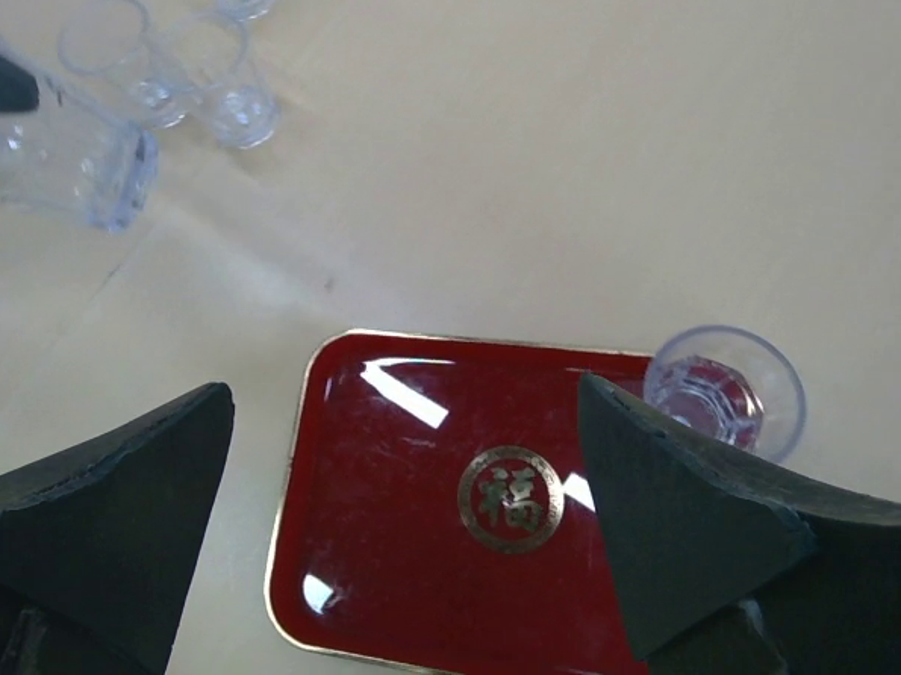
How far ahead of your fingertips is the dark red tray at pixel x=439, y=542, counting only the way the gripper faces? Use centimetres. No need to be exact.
About 3 centimetres.

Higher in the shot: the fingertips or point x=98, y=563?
The fingertips are higher in the shot.

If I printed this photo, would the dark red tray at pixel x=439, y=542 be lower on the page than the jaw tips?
Yes.

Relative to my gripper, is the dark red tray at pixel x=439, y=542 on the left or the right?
Confirmed: right.

